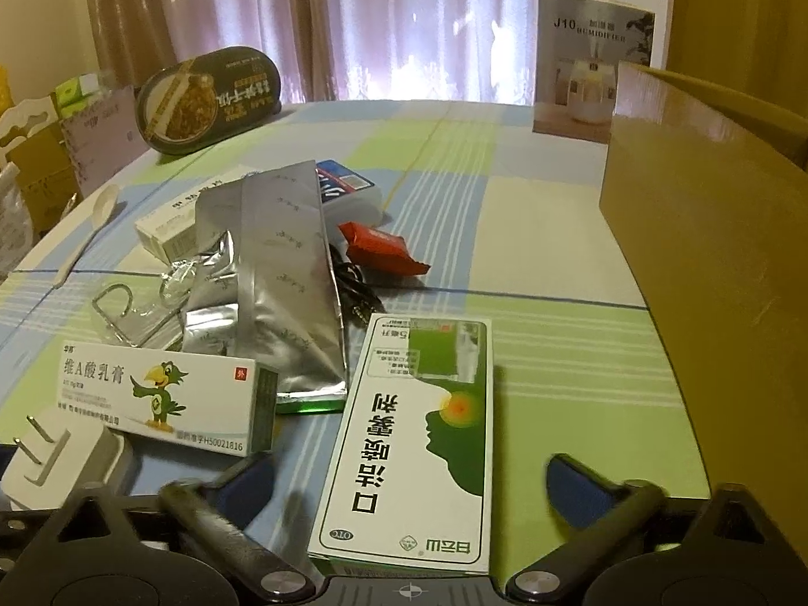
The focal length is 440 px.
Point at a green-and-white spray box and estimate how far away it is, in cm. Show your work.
Location: (411, 445)
Edge pixels: (338, 433), (492, 449)
Apparent size = sqrt((492 - 338)^2 + (449 - 433)^2) = 155 px
True size ≈ 5.5 cm
Depth = focal length * true size / apparent size = 440 * 5.5 / 155 = 15.6 cm
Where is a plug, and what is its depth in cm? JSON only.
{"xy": [64, 463], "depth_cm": 14.2}
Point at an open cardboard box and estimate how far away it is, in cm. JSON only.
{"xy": [759, 299], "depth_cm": 12.3}
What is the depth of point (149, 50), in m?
1.200
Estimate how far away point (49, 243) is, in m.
0.363
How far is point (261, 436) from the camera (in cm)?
16.9
